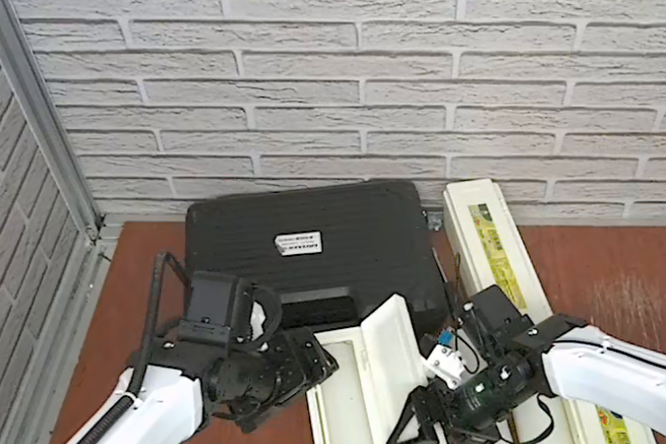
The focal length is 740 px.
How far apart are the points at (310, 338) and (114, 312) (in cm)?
45.2
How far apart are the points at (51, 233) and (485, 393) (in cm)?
75.8
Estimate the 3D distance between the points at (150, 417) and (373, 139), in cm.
70.3
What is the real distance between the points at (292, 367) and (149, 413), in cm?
23.2
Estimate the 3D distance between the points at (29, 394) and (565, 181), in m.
0.893
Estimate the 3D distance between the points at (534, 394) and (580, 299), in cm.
43.3
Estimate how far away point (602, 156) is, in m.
1.183
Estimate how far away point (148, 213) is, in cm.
126.8
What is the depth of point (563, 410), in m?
0.950
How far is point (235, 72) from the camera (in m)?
1.064
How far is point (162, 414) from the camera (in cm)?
57.1
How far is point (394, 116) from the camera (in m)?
1.117
